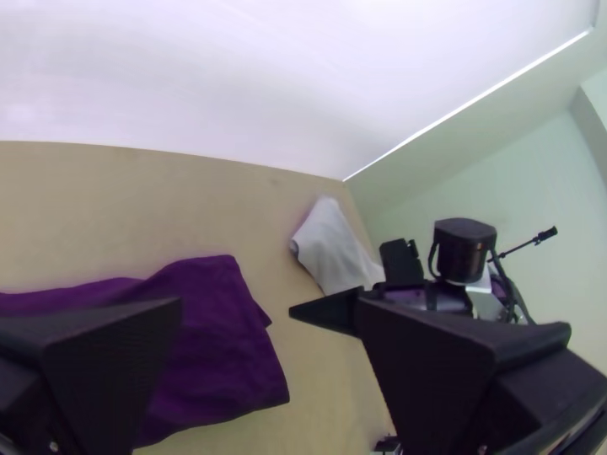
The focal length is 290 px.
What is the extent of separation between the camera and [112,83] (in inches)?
14.04

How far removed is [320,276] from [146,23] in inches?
20.69

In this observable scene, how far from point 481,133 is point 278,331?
1.411 m

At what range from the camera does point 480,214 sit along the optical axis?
5.504 feet

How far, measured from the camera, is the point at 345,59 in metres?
0.527

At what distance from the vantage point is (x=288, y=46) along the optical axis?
450 mm

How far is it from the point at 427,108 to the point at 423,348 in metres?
0.944

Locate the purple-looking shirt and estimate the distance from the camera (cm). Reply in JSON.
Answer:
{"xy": [222, 362], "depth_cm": 28.7}

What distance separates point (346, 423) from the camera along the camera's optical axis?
1.510ft

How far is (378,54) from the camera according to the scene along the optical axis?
1.768 feet

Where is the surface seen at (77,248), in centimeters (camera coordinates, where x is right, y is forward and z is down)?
(-26.0, 26.2, 2.3)

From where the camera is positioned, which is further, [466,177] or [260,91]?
[466,177]

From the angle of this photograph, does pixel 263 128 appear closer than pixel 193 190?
No

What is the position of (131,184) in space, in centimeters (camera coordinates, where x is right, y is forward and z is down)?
(-23.7, 35.3, -6.1)

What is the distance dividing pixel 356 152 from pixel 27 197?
934mm

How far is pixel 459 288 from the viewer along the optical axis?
27.9 cm

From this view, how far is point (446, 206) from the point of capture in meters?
1.833

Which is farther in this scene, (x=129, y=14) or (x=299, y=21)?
(x=299, y=21)
